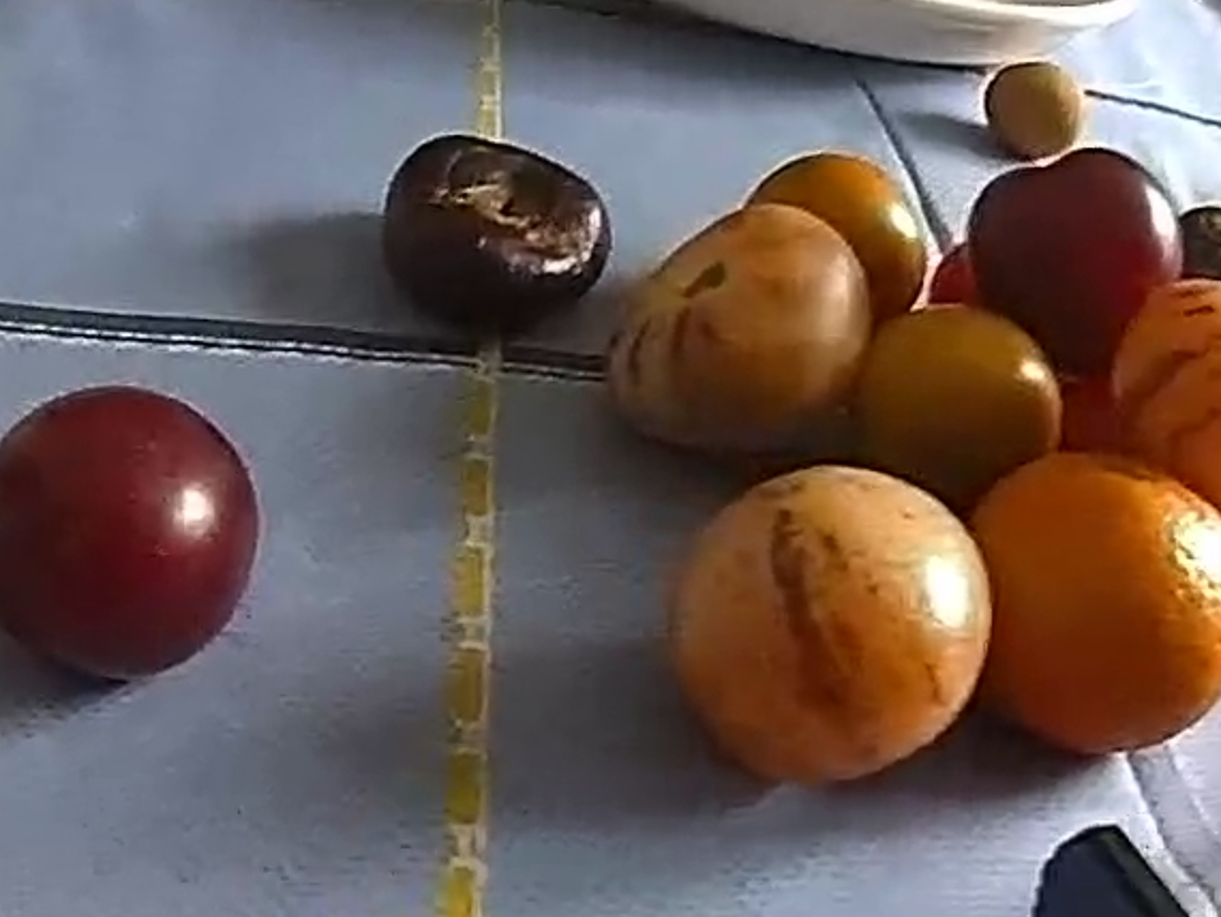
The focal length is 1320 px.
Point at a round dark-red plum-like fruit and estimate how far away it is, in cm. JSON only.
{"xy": [112, 521], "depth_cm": 16.3}
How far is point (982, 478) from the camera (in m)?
0.210
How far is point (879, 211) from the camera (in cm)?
24.5
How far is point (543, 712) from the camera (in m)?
0.182
